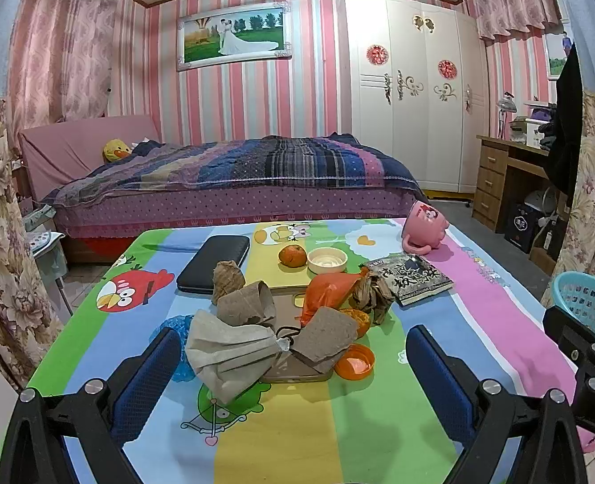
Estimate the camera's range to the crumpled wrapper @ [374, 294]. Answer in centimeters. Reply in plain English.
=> The estimated depth of the crumpled wrapper @ [374, 294] from the camera is 30.5 cm.
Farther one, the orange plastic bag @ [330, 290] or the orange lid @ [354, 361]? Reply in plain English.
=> Between the orange plastic bag @ [330, 290] and the orange lid @ [354, 361], the greater distance from the camera belongs to the orange plastic bag.
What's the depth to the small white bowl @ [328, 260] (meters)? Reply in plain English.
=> The small white bowl @ [328, 260] appears at a camera distance of 0.427 m.
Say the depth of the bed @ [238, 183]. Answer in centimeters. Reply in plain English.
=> From the lens, the bed @ [238, 183] is about 117.8 cm away.
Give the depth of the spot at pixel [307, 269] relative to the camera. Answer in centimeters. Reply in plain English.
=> Seen from the camera, the spot at pixel [307, 269] lies at a depth of 42.0 cm.
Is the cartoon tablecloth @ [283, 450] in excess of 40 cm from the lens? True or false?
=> false
